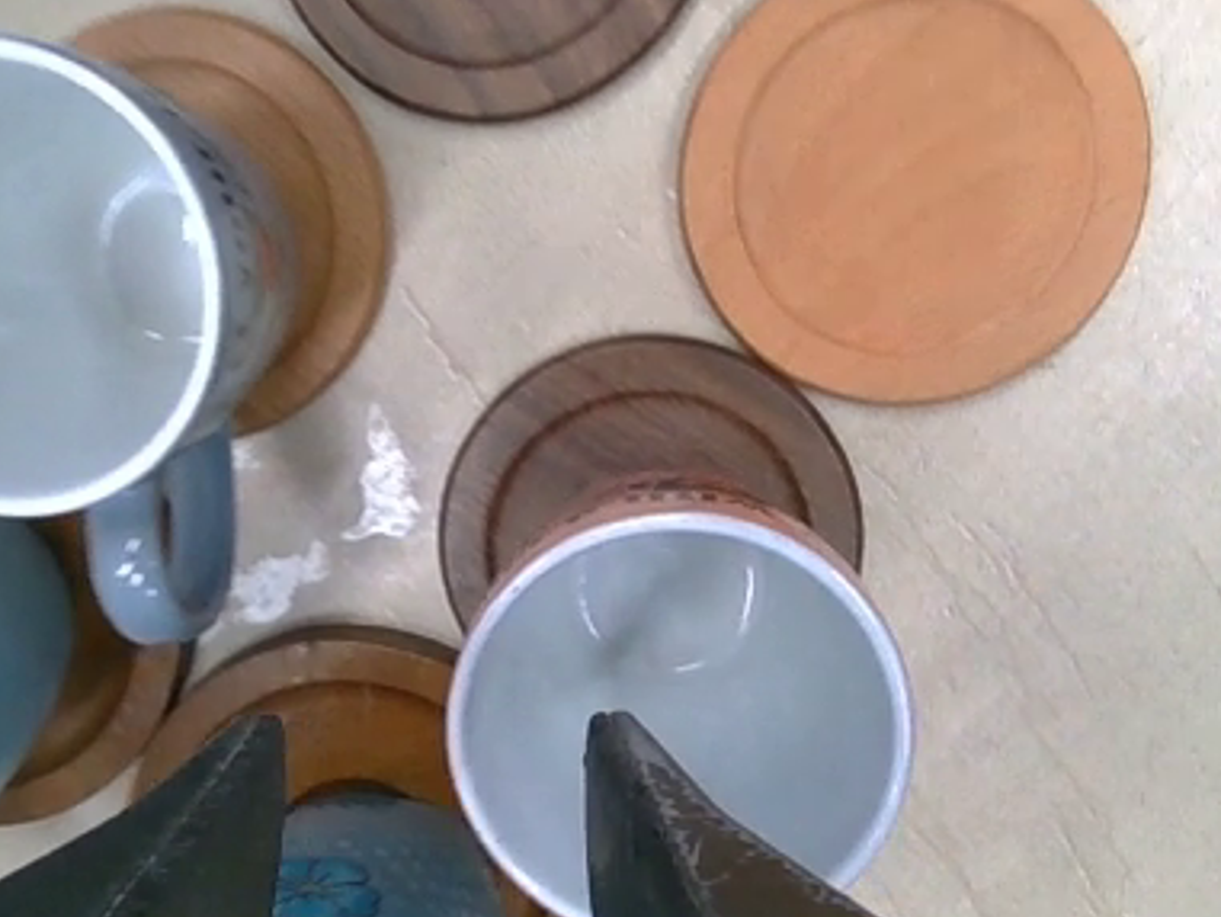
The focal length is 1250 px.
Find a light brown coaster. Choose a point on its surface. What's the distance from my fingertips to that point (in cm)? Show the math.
Where the fingertips would meet: at (434, 743), depth ≈ 14.8 cm
Light brown coaster: at (918, 136), depth ≈ 24.3 cm
Ahead = object depth − fingertip depth = 24.3 − 14.8 = 9.5 cm
Right of the fingertips ≈ 8.9 cm
Down from the fingertips ≈ -10.2 cm
Distance = √(ahead² + right² + down²) = √(9.5² + 8.9² + (-10.2)²) = 16.5 cm
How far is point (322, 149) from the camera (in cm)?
25.6
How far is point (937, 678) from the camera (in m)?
0.27
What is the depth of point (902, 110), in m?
0.24
